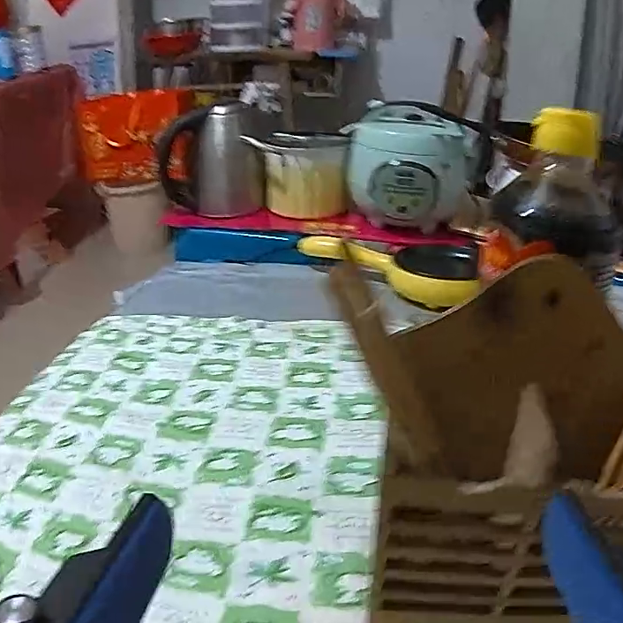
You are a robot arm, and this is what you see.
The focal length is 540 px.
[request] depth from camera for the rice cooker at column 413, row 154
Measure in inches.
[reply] 33.8in.
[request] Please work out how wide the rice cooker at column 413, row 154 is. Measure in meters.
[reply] 0.218m.
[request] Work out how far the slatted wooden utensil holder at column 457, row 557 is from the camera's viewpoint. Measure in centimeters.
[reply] 24.0cm.
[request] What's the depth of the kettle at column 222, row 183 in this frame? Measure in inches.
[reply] 37.8in.
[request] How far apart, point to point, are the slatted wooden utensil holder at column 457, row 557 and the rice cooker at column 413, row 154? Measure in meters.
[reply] 0.754m.
